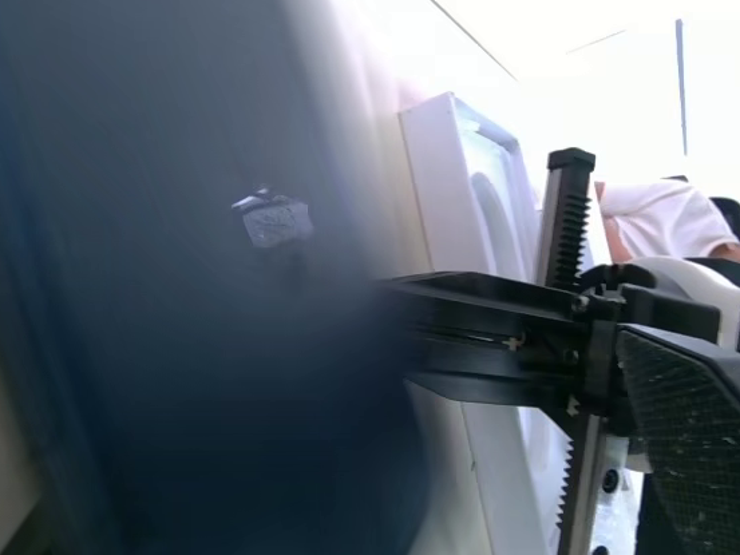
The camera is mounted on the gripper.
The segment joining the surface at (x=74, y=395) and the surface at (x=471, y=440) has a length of 5.8 inches.
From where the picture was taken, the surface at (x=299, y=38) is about 5.9 inches away.
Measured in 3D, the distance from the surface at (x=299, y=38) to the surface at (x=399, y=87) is 2.7 inches.
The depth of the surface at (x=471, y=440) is 7.6 inches.
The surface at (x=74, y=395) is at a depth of 3.1 inches.
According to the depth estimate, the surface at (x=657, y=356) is 3.3 inches from the camera.
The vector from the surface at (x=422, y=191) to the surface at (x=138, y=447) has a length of 5.9 inches.
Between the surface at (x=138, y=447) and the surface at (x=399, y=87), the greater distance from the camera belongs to the surface at (x=399, y=87).
